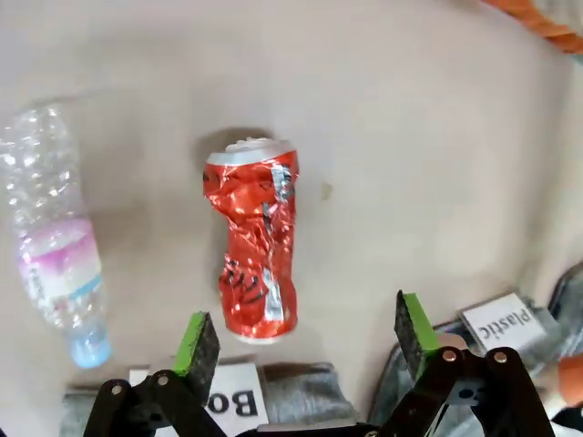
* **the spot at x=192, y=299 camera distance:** 0.241 m
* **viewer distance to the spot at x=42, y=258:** 0.143 m
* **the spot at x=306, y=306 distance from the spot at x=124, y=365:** 0.170 m
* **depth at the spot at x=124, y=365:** 0.242 m
